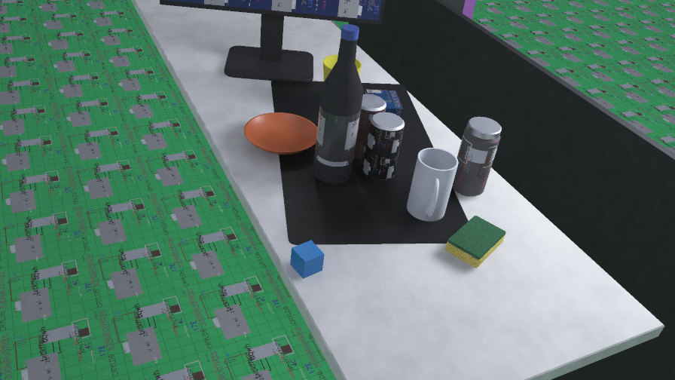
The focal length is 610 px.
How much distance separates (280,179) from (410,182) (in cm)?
25.9

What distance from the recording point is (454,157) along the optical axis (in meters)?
1.100

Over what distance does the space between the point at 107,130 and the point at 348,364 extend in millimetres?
2221

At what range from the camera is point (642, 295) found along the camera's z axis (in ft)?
4.358

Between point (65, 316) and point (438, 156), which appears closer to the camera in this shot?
point (438, 156)

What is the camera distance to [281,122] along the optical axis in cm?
132.6

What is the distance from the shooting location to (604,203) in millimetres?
1377

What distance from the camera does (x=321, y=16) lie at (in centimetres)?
149.4

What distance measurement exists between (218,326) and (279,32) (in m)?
0.945

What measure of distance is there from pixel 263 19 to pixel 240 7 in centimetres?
6.2

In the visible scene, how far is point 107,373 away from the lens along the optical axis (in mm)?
1754

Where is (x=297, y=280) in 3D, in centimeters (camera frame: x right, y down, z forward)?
(-6.4, 14.3, 97.3)

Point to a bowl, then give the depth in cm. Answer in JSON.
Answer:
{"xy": [281, 133], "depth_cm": 130.9}

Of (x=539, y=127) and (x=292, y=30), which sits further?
(x=292, y=30)

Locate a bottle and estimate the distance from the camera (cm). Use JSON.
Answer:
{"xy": [339, 113], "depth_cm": 109.7}

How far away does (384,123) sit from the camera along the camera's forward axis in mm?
1154

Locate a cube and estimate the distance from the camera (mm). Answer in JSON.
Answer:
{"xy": [306, 258], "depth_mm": 959}

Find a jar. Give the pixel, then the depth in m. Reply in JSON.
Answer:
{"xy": [476, 155], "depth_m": 1.143}

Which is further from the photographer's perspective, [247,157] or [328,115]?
[247,157]

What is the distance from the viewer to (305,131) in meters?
1.309

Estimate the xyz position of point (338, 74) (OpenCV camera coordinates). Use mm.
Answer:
(2, -202, 1072)
